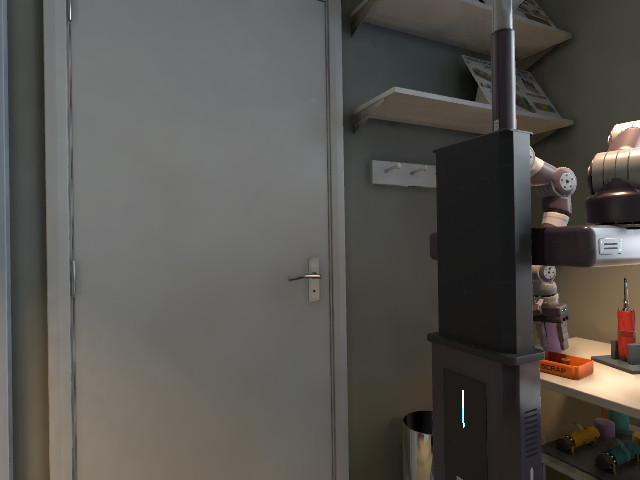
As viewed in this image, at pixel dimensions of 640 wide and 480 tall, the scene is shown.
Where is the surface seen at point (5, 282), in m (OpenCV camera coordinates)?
(-0.777, 0.105, 1.013)

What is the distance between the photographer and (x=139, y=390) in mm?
1180

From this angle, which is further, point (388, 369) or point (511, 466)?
point (388, 369)

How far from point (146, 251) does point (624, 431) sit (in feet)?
5.37

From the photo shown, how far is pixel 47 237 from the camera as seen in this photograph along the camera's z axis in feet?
3.51

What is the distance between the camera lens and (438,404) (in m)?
0.97

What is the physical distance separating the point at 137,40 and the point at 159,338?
2.850 ft

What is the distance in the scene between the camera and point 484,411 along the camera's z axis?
0.85 metres

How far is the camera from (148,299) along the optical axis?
119.3 cm

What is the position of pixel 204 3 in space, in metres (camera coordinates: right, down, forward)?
(-0.359, -0.734, 1.274)

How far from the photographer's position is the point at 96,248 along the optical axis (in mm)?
1135

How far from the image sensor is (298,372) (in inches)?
55.23

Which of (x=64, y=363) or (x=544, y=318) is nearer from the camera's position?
(x=64, y=363)

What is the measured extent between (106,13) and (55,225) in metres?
0.61

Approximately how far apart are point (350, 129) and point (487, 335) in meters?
0.93

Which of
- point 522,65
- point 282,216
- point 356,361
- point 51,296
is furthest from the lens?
point 522,65

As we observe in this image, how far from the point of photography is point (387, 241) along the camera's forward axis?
158.5 cm

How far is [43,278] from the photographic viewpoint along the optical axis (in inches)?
42.75

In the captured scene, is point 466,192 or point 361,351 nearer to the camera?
point 466,192

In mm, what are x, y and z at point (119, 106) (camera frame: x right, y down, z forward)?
(-569, -379, 1164)

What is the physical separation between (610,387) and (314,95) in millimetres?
1245

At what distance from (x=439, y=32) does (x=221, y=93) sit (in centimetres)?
93.1

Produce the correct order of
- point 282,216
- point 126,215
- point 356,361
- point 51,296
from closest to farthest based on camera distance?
point 51,296, point 126,215, point 282,216, point 356,361
